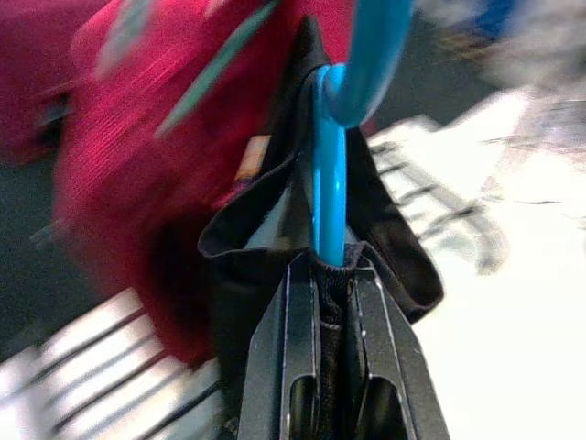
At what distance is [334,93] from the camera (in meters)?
0.077

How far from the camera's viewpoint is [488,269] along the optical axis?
0.952 meters

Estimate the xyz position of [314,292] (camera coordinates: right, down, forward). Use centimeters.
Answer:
(0.4, 1.7, 8.2)

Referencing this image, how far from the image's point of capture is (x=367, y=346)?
0.227 ft

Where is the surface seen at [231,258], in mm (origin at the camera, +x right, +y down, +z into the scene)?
(-23, 14, 129)

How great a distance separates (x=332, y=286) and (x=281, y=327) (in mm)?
18

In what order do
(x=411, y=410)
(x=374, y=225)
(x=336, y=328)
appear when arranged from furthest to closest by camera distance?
(x=374, y=225) > (x=336, y=328) > (x=411, y=410)

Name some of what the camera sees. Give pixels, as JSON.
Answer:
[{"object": "blue hanger", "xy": [338, 137]}]

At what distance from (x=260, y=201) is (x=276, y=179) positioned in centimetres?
1.1

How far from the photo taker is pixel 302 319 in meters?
0.075

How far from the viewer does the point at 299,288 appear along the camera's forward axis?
0.272 feet

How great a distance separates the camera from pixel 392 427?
64 millimetres

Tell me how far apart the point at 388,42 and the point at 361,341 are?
0.054 metres

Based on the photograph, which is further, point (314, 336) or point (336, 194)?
point (336, 194)

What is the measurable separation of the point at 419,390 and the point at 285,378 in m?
0.024

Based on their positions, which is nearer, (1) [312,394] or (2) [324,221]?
(1) [312,394]

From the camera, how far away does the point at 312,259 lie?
0.299ft

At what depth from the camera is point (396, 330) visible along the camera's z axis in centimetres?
7.4
